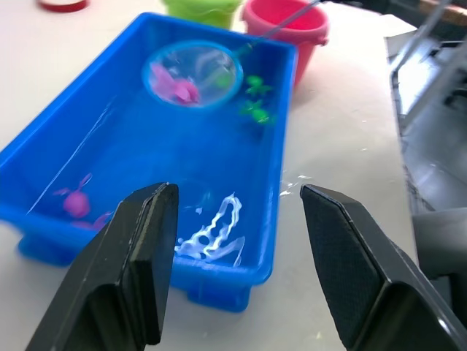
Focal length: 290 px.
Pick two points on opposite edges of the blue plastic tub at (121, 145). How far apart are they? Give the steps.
Actual size ≈ 18.7 cm
Opposite edges: (30, 124), (279, 182)
Apparent size = √((279 − 30)² + (182 − 124)²) = 256 px
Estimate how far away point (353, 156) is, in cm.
35.2
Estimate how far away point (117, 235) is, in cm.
6.2
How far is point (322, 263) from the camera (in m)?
0.08
